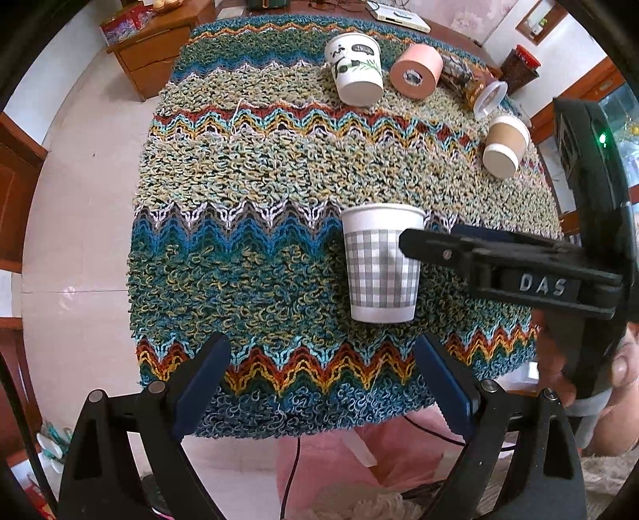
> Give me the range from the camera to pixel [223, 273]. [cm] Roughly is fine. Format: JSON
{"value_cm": 21}
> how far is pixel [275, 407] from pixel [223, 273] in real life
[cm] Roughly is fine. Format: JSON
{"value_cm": 13}
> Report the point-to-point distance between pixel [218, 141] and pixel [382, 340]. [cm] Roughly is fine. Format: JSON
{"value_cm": 27}
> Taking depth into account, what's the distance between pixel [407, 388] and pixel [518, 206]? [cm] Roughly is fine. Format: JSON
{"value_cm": 31}
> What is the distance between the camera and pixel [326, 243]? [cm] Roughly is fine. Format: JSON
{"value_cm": 23}
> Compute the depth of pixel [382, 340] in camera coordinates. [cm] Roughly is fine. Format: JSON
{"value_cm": 22}
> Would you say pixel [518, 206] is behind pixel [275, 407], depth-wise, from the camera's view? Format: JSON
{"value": true}
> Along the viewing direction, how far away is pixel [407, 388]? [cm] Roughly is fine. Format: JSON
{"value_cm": 22}
